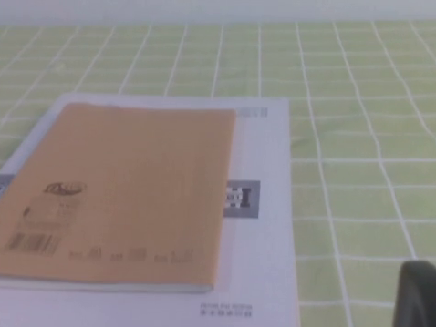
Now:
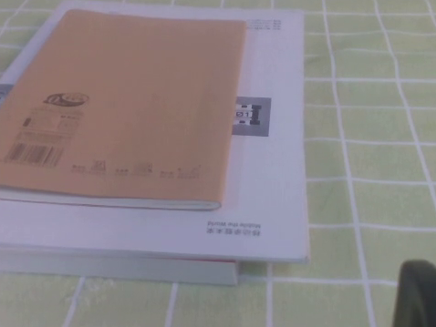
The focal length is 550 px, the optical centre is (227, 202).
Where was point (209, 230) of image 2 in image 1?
[202, 312]
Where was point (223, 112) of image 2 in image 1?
[215, 195]
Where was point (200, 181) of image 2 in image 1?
[192, 263]
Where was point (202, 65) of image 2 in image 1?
[193, 151]
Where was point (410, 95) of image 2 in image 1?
[393, 173]
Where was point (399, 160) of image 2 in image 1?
[384, 237]
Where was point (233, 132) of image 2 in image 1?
[224, 215]
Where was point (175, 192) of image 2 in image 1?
[169, 275]
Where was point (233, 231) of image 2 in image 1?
[226, 313]
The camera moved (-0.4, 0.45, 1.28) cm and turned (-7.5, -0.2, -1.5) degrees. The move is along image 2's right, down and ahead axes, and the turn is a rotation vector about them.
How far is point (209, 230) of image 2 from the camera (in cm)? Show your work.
Match in image 1: (202, 312)
Lens distortion: small
With the camera's turn undone = (202, 312) rotated by (7.5, 0.2, 1.5) degrees = (202, 238)
Disparity in y = 238 − 230 = 8 px, too small to triangulate
Estimated depth ≈ 27.5 cm
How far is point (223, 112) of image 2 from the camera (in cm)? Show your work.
Match in image 1: (215, 195)
Lens distortion: small
With the camera's turn undone = (215, 195) rotated by (7.5, 0.2, 1.5) degrees = (218, 122)
Disparity in y = 122 − 112 = 10 px
Pixels from centre = 122 − 202 = -80 px
Depth = (focal length × move down − pixels from centre × move ahead) ÷ disparity = (550 × 0.45 − (-80) × 1.28) ÷ 10 = (247.5 − (-102.4)) ÷ 10 = 349.9 ÷ 10 = 35.0 cm
